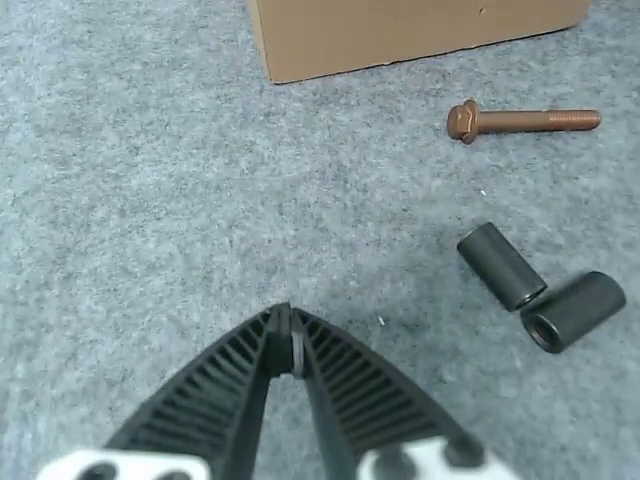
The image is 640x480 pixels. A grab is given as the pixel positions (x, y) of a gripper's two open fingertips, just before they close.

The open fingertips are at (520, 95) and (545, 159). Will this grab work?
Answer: Yes

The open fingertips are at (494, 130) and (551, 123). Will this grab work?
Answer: No

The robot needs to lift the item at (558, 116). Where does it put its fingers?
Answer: [[516, 105], [529, 149]]

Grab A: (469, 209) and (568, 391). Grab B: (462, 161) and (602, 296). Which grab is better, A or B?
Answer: A

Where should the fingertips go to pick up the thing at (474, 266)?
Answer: [[481, 322], [560, 256]]

